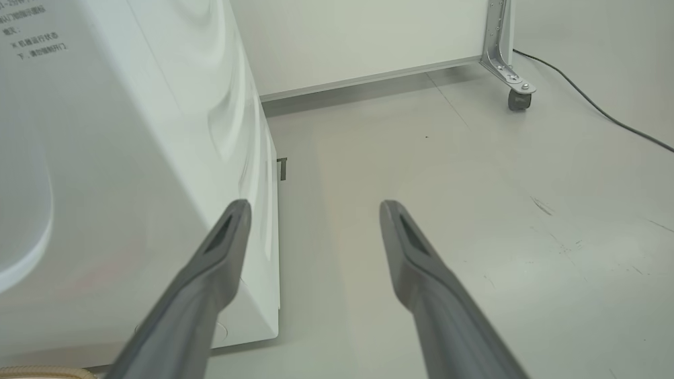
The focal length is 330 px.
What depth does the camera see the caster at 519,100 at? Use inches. 32.4 in
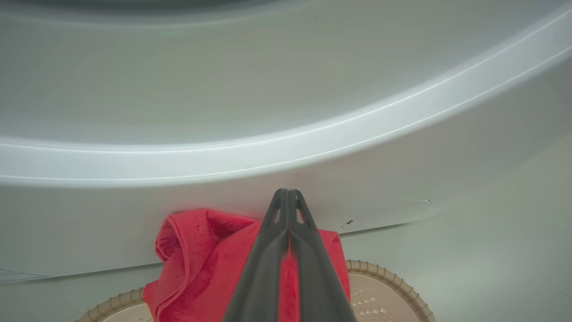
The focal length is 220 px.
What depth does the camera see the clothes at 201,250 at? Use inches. 5.3 in
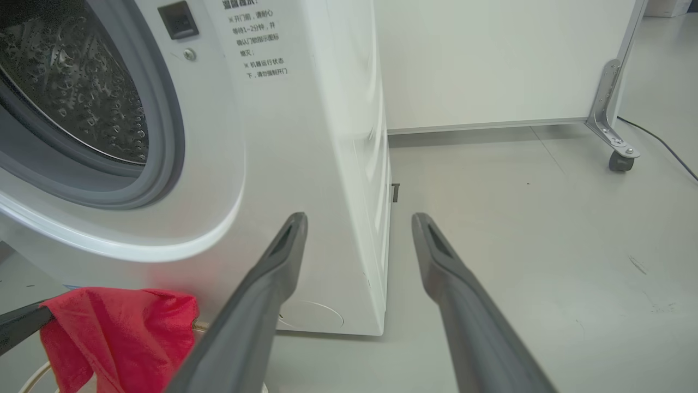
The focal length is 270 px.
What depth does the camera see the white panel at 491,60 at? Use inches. 27.6 in
